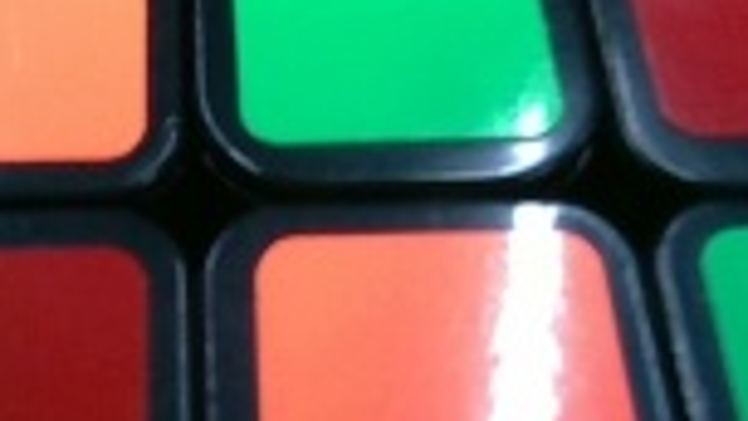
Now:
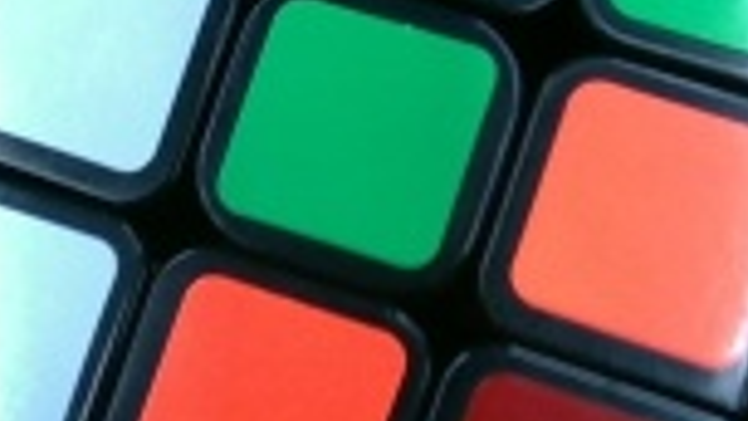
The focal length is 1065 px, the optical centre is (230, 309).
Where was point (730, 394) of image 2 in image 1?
moved
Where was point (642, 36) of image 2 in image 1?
moved
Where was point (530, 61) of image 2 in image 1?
moved
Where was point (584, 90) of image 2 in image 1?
moved
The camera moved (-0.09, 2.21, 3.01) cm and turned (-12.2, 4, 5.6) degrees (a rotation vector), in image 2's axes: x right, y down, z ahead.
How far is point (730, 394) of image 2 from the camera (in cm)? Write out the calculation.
Same point in image 1: it moved, so can't triangulate
Estimated depth ≈ 6.0 cm
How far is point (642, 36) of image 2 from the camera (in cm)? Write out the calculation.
Same point in image 1: it moved, so can't triangulate
Estimated depth ≈ 6.0 cm
